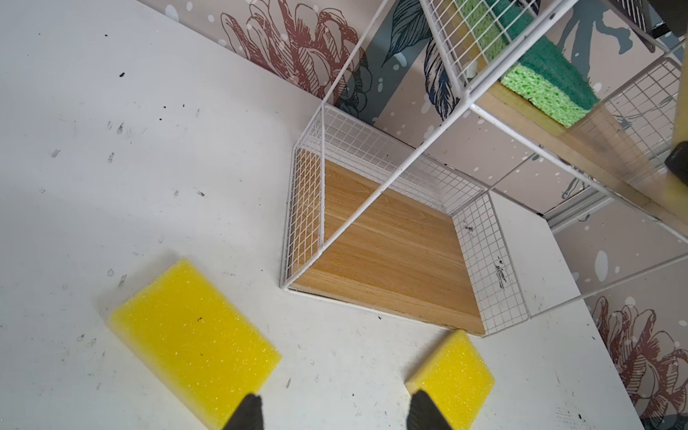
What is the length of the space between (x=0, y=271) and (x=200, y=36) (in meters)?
0.37

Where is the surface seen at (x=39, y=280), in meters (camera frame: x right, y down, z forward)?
(-0.219, 0.044, 0.228)

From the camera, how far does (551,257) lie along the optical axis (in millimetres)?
742

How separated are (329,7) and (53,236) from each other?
0.45 m

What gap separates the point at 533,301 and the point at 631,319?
0.900ft

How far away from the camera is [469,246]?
22.49 inches

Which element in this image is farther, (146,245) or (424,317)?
(424,317)

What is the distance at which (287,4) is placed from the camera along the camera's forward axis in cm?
48.8

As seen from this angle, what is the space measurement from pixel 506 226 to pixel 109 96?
0.70m

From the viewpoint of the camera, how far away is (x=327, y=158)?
1.576 ft

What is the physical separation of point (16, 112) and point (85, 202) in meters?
0.10

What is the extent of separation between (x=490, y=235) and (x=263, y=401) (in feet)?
1.69

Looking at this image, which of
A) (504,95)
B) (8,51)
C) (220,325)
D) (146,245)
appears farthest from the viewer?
(8,51)

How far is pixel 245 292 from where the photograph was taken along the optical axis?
30.9 cm

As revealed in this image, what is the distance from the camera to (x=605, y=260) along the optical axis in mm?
765

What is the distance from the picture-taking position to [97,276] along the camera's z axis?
24.9 centimetres

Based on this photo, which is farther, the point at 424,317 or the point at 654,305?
the point at 654,305

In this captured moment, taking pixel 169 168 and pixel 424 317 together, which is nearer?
pixel 169 168

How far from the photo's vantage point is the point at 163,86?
38.2cm

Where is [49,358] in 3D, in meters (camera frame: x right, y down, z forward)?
(-0.195, 0.089, 0.210)

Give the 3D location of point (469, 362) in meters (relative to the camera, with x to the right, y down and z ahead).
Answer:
(0.151, 0.166, 0.399)

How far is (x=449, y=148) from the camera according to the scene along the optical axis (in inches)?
27.78

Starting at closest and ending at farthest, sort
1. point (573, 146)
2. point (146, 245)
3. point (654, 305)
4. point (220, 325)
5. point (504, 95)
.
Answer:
point (504, 95), point (573, 146), point (220, 325), point (146, 245), point (654, 305)
